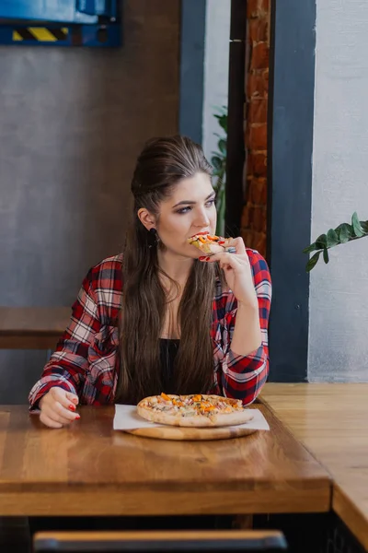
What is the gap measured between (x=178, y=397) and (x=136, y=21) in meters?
3.58

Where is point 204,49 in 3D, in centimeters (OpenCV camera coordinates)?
(11, -121, 465)

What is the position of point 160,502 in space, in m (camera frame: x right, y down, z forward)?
(-0.04, 0.41, 1.59)

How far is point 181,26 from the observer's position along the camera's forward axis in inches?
181

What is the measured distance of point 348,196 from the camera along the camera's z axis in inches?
107

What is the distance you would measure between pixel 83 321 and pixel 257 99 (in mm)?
1303

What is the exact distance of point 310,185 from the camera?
106 inches

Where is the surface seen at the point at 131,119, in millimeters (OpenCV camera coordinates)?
(-319, -946, 5250)

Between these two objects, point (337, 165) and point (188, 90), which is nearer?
point (337, 165)

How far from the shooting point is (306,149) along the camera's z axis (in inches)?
106

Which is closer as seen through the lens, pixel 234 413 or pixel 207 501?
pixel 207 501

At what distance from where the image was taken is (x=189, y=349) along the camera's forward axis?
2.31 metres

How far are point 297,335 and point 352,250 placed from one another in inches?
12.5

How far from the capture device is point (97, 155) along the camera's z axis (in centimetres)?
527

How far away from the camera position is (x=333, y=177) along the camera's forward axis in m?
2.72

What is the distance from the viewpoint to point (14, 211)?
527 cm

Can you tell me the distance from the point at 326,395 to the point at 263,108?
46.2 inches

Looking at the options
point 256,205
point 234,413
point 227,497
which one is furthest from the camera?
point 256,205

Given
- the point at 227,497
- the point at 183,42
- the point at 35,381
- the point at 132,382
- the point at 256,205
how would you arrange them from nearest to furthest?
1. the point at 227,497
2. the point at 132,382
3. the point at 256,205
4. the point at 183,42
5. the point at 35,381

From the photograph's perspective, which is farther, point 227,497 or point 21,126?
point 21,126

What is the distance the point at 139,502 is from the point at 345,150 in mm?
1513

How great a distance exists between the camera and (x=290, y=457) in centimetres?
176

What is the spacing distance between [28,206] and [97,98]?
78 centimetres
